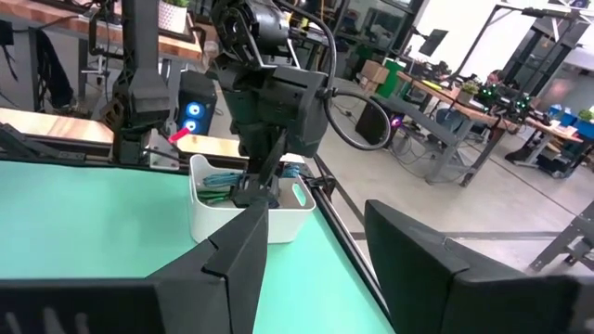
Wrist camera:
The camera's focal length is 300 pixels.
Estimate the sideways and vertical offset of the white bin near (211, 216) from the gripper's line of sight.
(A) left by 12.8 centimeters, down by 15.9 centimeters
(B) right by 12.8 centimeters, up by 15.9 centimeters
(C) left by 12.8 centimeters, up by 15.9 centimeters
(D) right by 12.8 centimeters, down by 15.9 centimeters
(A) left by 12.8 centimeters, down by 15.9 centimeters
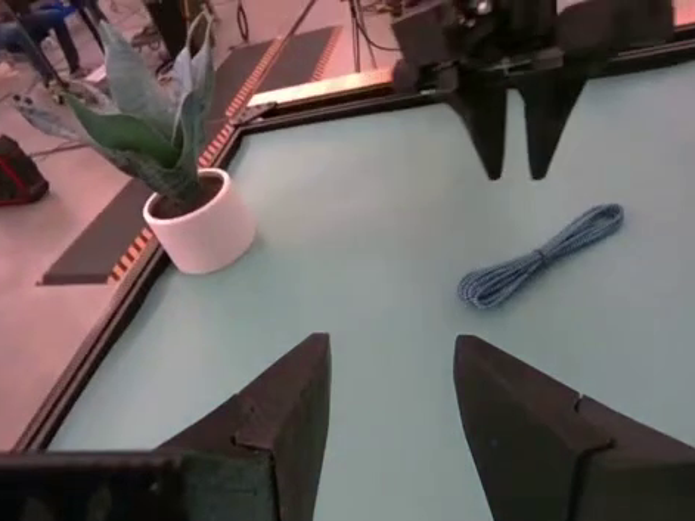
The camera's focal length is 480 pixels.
Estimate the sideways and vertical offset of the potted plant from the gripper's line of sight.
(A) left by 19.3 centimeters, down by 3.3 centimeters
(B) left by 19.3 centimeters, up by 3.3 centimeters
(C) right by 19.3 centimeters, up by 3.3 centimeters
(D) right by 19.3 centimeters, down by 3.3 centimeters
(B) left by 19.3 centimeters, up by 3.3 centimeters
